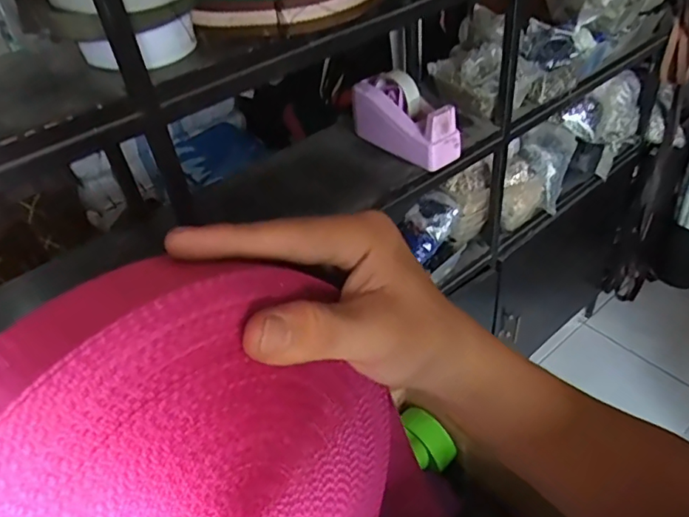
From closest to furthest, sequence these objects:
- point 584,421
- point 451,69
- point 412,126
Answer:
point 584,421
point 412,126
point 451,69

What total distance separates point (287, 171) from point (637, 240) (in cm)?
122.1

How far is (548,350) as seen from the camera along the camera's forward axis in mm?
1851

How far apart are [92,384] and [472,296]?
103.9 centimetres

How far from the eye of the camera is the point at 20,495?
14.2 centimetres

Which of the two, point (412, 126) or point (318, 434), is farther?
point (412, 126)

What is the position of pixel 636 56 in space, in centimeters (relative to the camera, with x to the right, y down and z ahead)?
(65.4, -45.1, 120.6)

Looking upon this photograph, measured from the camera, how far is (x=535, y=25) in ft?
3.646

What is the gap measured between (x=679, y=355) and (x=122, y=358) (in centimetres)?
189.7

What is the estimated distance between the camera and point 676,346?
5.545 feet

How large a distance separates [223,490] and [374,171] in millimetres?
700

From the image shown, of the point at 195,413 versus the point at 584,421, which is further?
the point at 584,421

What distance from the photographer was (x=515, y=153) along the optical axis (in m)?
1.104

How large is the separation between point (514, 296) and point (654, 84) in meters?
0.832

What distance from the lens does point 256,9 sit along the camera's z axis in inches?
22.20

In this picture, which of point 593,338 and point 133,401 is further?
point 593,338

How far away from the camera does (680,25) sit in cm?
118.5

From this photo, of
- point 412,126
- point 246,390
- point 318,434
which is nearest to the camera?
point 246,390

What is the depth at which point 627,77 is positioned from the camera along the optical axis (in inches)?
49.85

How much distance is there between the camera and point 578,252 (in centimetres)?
168.0

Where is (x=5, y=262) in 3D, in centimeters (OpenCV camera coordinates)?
(-135.4, 1.5, 218.9)

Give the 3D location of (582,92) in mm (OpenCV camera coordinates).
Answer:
(479, -334, 1090)

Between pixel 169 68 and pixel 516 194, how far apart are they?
0.767 meters
